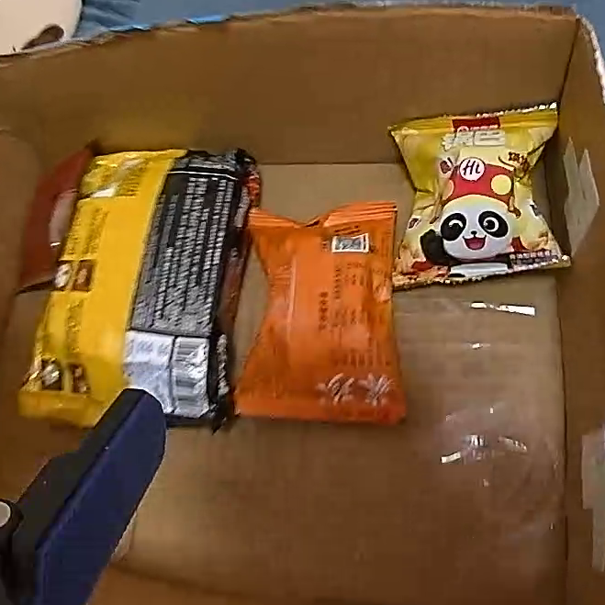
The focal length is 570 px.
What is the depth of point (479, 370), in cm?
25.5
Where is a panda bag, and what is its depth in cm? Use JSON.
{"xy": [476, 223], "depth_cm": 25.1}
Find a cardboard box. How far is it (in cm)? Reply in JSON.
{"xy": [425, 551], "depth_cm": 21.5}
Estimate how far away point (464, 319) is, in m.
0.267
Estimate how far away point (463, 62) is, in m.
0.253
